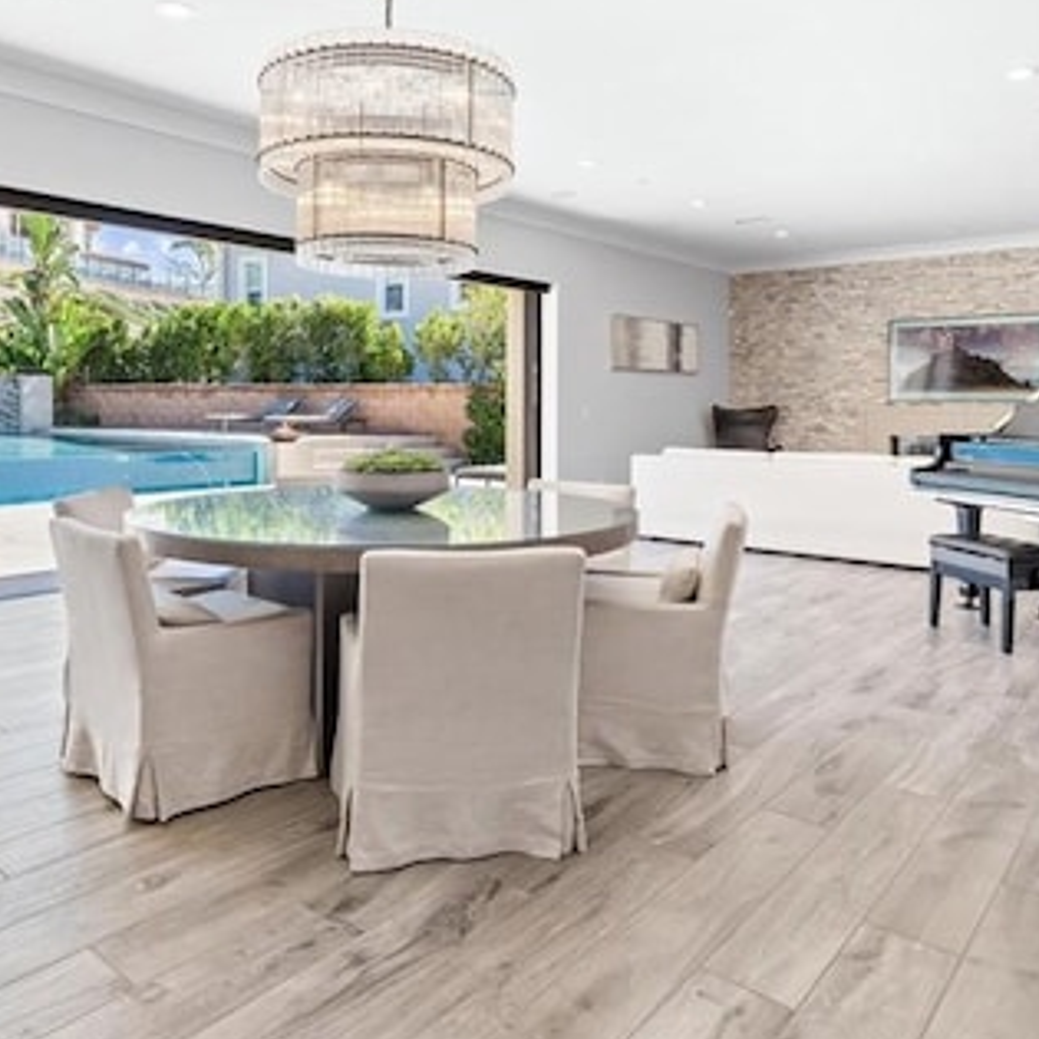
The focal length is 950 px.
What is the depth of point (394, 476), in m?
3.15
